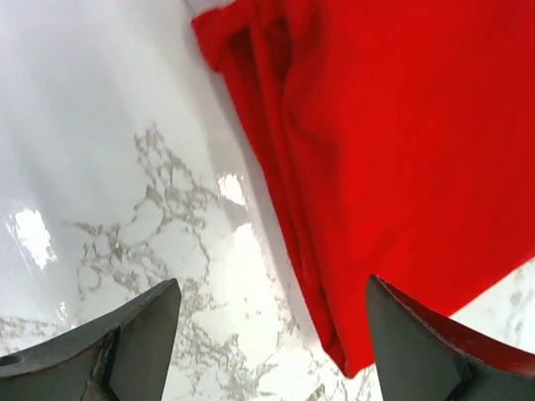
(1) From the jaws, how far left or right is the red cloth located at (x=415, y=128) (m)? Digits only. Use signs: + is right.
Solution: 0.072
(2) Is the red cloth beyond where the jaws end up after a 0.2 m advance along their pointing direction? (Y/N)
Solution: N.
